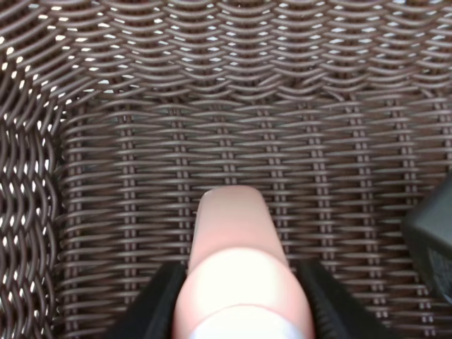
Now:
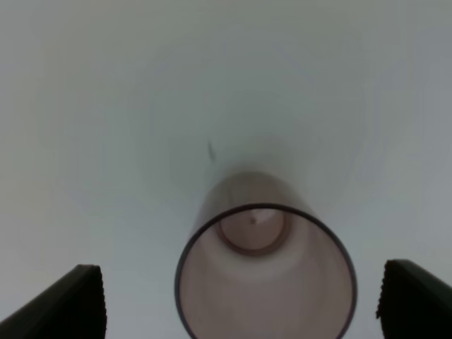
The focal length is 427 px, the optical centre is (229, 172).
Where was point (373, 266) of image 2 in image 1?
out of view
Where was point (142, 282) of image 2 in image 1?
out of view
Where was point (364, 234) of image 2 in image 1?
out of view
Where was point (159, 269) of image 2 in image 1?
out of view
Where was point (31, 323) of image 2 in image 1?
on the gripper
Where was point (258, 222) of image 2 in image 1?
out of view
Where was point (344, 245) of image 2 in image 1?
out of view
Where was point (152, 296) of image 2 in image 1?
out of view
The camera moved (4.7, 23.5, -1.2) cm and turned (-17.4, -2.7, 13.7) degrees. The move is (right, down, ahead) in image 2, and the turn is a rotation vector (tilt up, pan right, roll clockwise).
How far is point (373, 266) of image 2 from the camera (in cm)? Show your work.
Same point in image 1: out of view, so can't triangulate
Depth: about 26.5 cm
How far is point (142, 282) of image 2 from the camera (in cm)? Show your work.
Same point in image 1: out of view, so can't triangulate
Depth: about 26.7 cm
